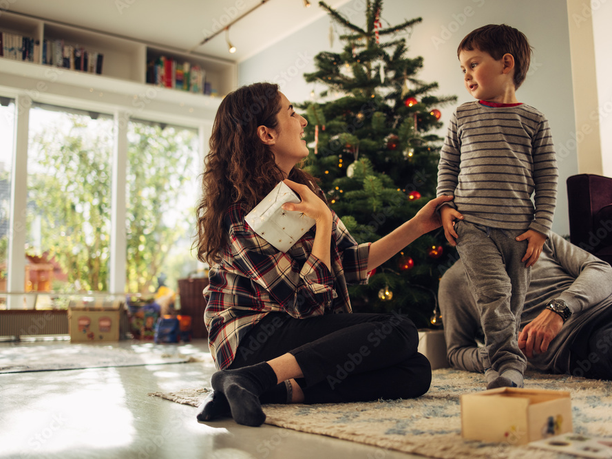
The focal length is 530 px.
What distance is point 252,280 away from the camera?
133 cm

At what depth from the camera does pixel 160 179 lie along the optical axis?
5100 millimetres

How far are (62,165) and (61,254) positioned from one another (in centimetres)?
78

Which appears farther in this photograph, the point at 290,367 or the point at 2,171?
the point at 2,171

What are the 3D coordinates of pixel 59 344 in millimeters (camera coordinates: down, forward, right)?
(772, 3595, -1654)

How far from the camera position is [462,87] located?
127 inches

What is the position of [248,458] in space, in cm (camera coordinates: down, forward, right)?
(36, 84, -9)

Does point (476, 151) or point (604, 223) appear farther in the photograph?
point (604, 223)

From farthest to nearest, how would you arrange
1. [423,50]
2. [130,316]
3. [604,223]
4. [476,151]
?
1. [130,316]
2. [423,50]
3. [604,223]
4. [476,151]

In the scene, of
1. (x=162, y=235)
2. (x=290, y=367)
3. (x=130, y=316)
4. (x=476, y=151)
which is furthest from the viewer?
(x=162, y=235)

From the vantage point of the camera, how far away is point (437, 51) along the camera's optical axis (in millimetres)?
3416

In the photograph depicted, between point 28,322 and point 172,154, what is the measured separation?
2.01 metres

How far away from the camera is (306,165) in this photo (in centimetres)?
242

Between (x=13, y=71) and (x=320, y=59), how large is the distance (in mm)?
3113

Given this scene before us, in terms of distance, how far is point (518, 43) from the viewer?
1.50 m

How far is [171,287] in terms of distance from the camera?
511cm

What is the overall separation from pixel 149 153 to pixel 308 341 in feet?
13.9

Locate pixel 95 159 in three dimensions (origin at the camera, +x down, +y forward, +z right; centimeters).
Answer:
(-63, 482, -190)

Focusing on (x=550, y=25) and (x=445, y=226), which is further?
(x=550, y=25)

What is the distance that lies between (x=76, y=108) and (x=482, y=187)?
434cm

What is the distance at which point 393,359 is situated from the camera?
127 cm

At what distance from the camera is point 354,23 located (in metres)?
4.10

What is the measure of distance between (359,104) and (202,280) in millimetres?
2341
